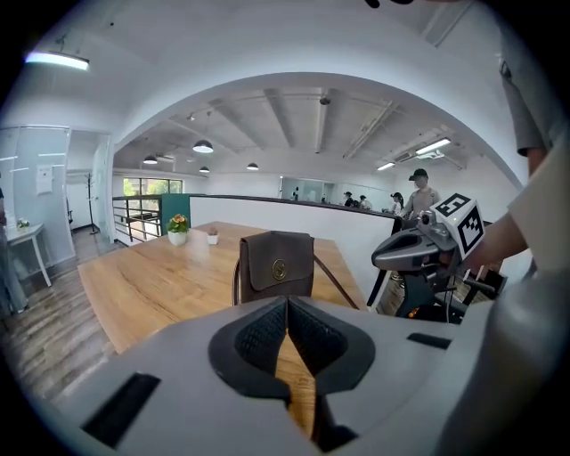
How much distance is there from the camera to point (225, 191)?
6401mm

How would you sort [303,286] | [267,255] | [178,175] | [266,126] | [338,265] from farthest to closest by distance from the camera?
[178,175], [266,126], [338,265], [303,286], [267,255]

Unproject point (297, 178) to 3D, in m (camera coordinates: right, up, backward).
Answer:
(0.541, 2.135, -5.671)

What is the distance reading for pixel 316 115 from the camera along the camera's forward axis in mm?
3186

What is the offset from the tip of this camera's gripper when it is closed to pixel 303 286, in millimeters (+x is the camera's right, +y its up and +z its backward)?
(31, -70, -154)

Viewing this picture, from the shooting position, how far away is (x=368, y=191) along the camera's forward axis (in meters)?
5.09

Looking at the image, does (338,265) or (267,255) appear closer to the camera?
(267,255)

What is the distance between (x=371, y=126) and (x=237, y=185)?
5.86 metres

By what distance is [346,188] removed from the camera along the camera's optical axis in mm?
5304

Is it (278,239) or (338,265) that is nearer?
(278,239)

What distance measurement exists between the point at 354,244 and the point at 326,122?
4160 millimetres

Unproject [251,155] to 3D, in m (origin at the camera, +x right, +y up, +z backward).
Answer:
(-1.555, 3.388, -5.793)

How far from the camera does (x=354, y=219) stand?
3.011 ft

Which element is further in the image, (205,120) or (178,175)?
(178,175)

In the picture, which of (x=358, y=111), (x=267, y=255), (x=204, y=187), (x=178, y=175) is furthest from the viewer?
(x=204, y=187)

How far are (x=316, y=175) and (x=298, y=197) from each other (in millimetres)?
1208

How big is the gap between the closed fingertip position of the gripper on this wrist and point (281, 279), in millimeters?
139

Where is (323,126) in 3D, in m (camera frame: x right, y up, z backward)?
(1.214, 3.153, -3.513)

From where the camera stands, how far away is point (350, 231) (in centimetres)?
94.0

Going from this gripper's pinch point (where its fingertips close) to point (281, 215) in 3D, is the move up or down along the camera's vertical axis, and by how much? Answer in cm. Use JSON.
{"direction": "up", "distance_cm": 13.9}

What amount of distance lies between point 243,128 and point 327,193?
4188 mm

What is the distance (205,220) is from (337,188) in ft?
17.87

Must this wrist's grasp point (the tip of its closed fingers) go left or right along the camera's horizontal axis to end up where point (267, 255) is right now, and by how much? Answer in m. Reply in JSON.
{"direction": "left", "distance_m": 0.037}

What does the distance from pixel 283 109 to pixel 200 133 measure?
3091mm

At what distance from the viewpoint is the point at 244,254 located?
204 millimetres

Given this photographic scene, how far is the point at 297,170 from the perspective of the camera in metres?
5.58

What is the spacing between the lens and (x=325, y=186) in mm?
5504
